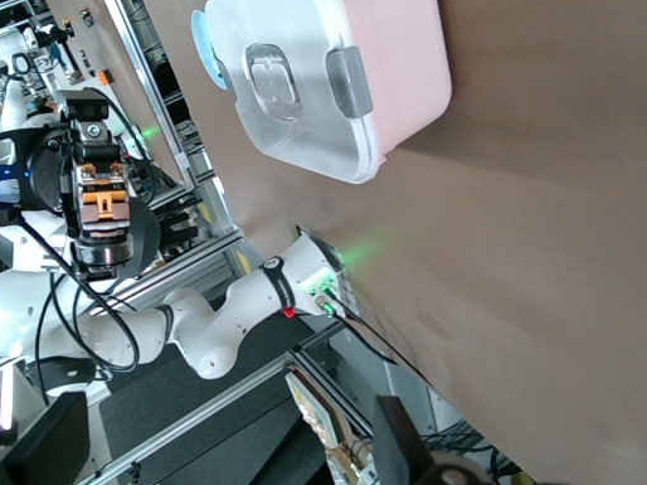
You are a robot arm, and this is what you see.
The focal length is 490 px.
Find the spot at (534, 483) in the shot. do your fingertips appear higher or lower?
higher
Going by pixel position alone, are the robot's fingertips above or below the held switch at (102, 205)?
below
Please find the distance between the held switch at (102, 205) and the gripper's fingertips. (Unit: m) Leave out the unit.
0.174
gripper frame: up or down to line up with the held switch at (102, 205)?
up
